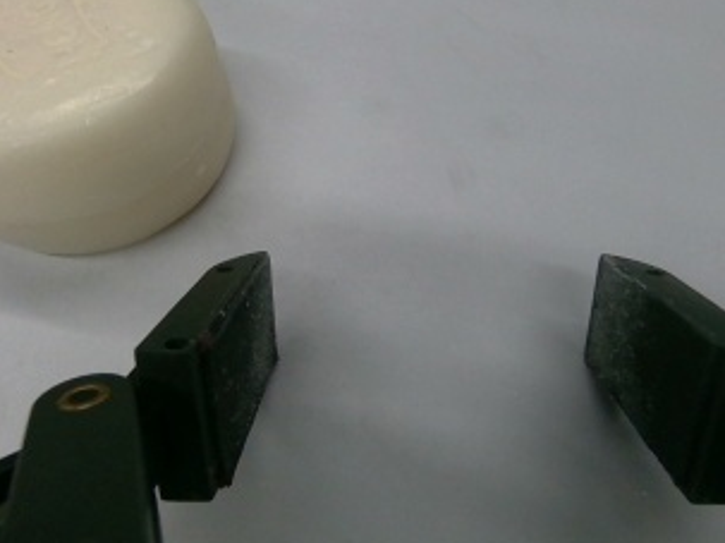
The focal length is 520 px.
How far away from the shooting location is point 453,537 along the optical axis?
9.2 cm

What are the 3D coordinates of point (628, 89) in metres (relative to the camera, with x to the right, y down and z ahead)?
(0.076, -0.052, 0.144)

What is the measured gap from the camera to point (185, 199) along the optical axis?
114 mm

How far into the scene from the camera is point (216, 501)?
9.5 cm

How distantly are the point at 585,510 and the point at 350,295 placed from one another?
0.204 feet

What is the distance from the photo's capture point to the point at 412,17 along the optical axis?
159 mm

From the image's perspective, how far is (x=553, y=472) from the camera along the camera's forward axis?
0.316ft

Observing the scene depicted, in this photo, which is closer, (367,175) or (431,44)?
(367,175)

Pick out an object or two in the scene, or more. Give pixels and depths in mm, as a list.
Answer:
- soap (51, 118): 90 mm

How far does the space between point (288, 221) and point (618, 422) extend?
82 millimetres

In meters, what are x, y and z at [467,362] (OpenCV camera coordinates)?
(0.022, 0.019, 0.107)

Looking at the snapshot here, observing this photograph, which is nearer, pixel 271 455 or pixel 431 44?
pixel 271 455

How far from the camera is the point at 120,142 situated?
0.09 meters

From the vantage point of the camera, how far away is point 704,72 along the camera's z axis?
0.483ft

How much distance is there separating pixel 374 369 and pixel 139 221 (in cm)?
5.7

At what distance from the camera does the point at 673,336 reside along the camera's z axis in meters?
0.07

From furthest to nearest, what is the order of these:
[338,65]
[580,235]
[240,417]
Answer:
[338,65] → [580,235] → [240,417]

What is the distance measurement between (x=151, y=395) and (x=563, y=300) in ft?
0.28
